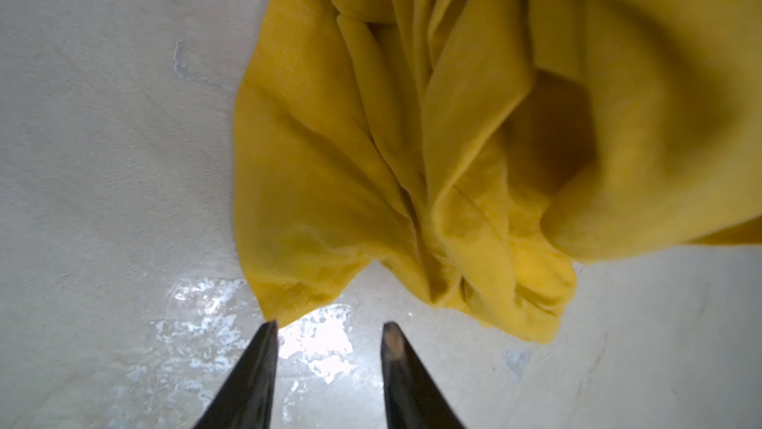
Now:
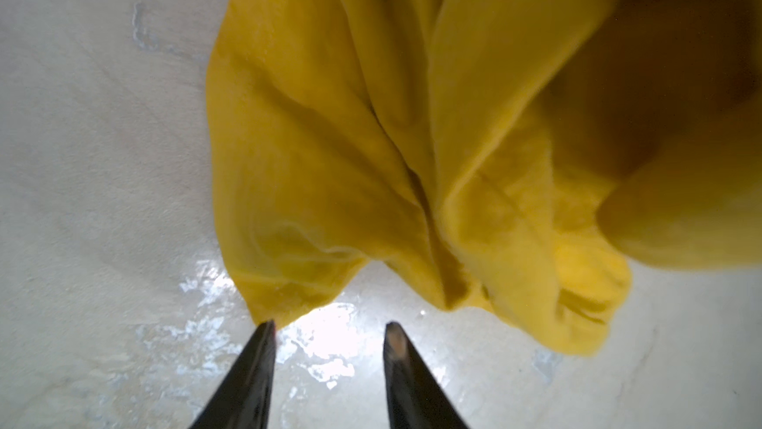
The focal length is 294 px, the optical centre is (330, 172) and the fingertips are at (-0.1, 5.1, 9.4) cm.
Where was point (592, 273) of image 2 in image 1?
[545, 274]
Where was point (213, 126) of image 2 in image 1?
[239, 146]
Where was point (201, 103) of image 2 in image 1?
[227, 126]
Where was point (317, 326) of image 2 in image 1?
[318, 325]
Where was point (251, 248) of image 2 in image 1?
[269, 250]
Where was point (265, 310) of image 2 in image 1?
[275, 308]
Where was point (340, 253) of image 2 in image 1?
[344, 254]
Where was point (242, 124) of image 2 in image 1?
[265, 145]
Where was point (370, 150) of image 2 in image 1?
[370, 170]
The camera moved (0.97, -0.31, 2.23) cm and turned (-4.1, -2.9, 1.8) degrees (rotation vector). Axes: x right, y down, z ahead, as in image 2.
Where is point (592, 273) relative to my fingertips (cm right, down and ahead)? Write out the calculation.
Match in image 1: (545, 274)
Lens distortion: small
With the camera's turn undone = (545, 274) rotated by (4.1, 2.9, -1.8) degrees = (567, 247)
Disparity in y = 247 - 273 = -26 px
Pixels from centre = 247 - 172 = 75 px
Depth = (focal length · move down - pixels from centre · move ahead) / disparity = (294 · (-0.31) - 75 · 2.23) / (-26) = (-91.14 - 167.25) / (-26) = -258.39 / (-26) = 9.9 cm
Right of the camera ≈ 8.9 cm
Down from the camera ≈ 3.2 cm
From the fingertips = (right, down, depth) - fingertips = (8.9, 3.2, 9.9) - (-0.1, 5.1, 9.4) = (9.0, -1.9, 0.5) cm
Would the fingertips close on that exact spot? no
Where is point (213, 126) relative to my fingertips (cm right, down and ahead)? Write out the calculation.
Match in image 1: (239, 146)
Lens distortion: small
With the camera's turn undone = (239, 146) rotated by (4.1, 2.9, -1.8) degrees = (253, 128)
Disparity in x = 253 - 213 = 40 px
Pixels from centre = 253 - 330 = -77 px
Depth = (focal length · move right - pixels from centre · move ahead) / disparity = (294 · 0.97 - (-77) · 2.23) / 40 = (285.18 - (-171.71)) / 40 = 456.89 / 40 = 11.4 cm
Right of the camera = (x - centre x) · depth / focal length = (213 - 330) · 11.4 / 294 = -4.5 cm
Down from the camera = (y - centre y) · depth / focal length = (126 - 172) · 11.4 / 294 = -1.8 cm
From the fingertips = (right, down, depth) - fingertips = (-4.5, -1.8, 11.4) - (-0.1, 5.1, 9.4) = (-4.4, -6.9, 2.0) cm
Would the fingertips close on that exact spot? no
